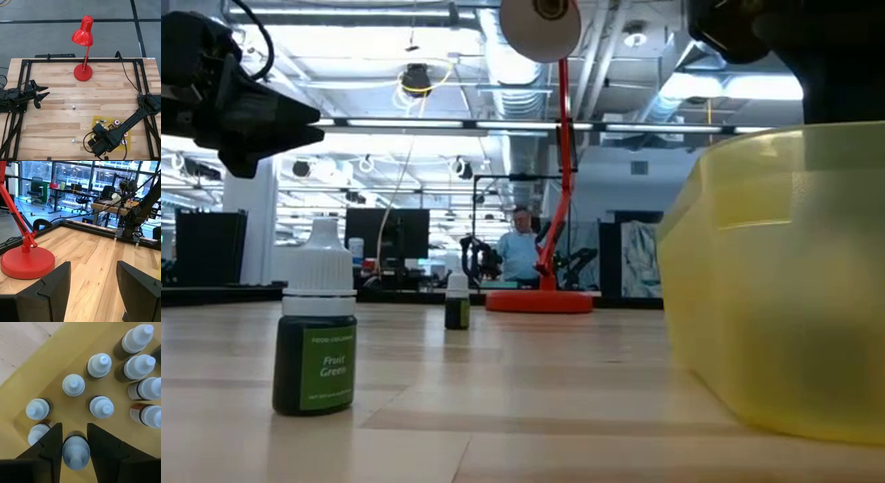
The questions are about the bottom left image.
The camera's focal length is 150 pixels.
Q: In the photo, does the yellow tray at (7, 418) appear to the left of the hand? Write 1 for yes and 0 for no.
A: 1
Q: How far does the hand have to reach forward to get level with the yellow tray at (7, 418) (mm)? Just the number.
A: 44
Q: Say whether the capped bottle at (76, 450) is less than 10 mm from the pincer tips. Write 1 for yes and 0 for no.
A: 0
